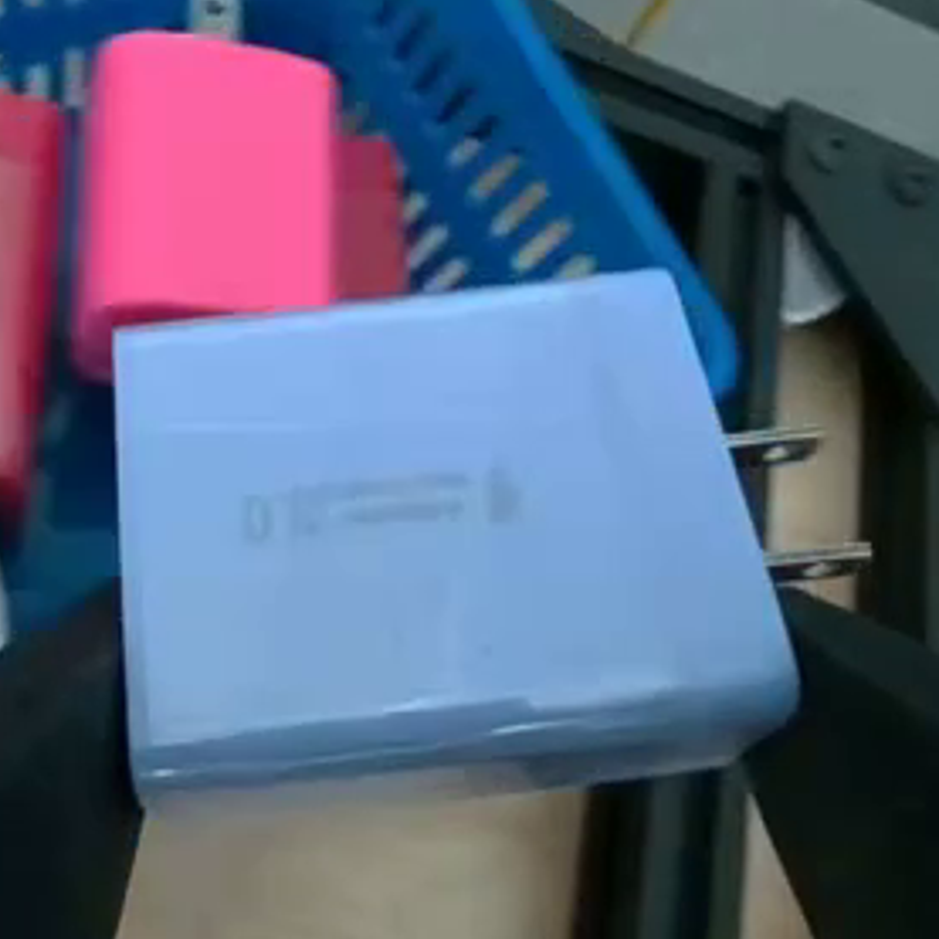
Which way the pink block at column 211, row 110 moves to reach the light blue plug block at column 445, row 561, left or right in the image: right.
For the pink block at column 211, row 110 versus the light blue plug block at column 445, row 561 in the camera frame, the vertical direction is up.
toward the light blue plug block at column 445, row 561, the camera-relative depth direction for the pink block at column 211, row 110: closer
